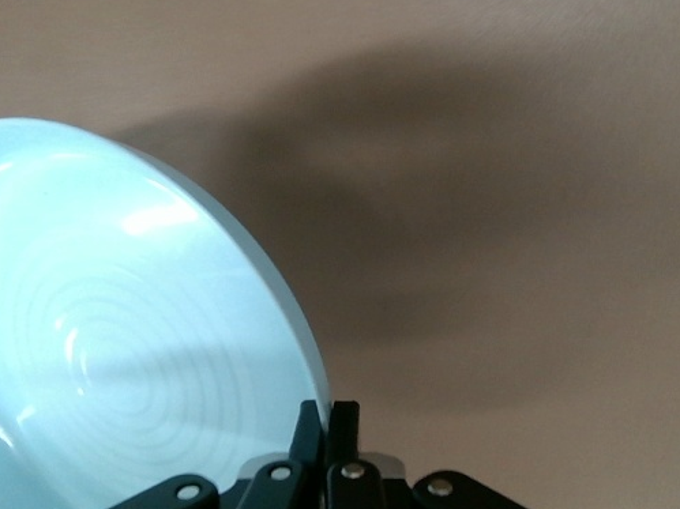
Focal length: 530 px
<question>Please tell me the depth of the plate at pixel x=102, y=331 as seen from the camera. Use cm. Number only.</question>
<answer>19.4</answer>
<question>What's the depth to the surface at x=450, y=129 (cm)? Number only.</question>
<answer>22.4</answer>
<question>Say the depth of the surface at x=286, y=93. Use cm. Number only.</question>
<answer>23.7</answer>
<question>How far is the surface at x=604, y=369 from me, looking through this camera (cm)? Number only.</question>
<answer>24.8</answer>
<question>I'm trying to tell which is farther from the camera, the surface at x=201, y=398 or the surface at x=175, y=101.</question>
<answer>surface at x=175, y=101</answer>
